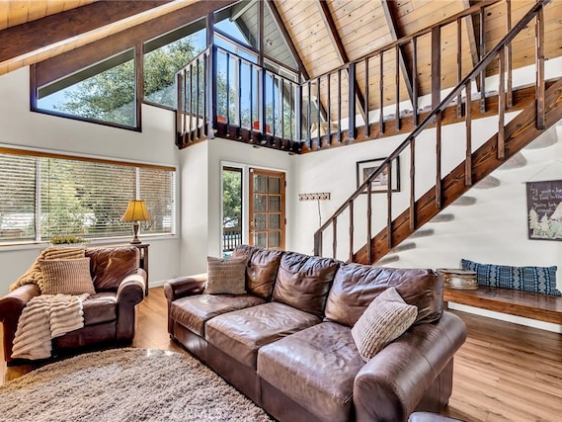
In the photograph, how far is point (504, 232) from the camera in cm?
340

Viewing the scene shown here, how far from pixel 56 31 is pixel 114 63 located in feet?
7.77

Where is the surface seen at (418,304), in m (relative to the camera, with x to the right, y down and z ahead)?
(0.85, 0.58, 1.82)

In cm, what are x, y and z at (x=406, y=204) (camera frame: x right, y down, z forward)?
(176, -10, 411)

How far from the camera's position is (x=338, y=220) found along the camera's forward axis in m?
4.84

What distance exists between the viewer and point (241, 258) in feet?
9.88

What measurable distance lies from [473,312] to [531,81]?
299cm

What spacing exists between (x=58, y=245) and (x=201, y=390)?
289cm

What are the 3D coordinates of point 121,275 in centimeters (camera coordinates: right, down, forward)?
(-174, 70, 308)

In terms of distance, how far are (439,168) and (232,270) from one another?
220 centimetres

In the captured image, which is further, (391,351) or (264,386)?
(264,386)

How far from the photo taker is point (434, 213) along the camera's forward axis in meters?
2.80

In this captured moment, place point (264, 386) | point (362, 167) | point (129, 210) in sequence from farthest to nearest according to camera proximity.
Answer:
1. point (362, 167)
2. point (129, 210)
3. point (264, 386)

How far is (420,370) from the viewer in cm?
141

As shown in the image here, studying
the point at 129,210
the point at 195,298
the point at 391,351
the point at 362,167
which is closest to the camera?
the point at 391,351

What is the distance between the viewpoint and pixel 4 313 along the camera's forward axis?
7.41 ft

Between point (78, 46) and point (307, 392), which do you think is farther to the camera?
point (78, 46)

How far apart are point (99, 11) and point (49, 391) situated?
2.99 metres

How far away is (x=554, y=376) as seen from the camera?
7.51ft

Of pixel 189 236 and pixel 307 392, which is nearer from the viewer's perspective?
pixel 307 392

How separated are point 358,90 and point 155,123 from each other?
3480mm

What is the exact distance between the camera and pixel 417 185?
4.04 m

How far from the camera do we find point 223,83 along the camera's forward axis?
446 centimetres
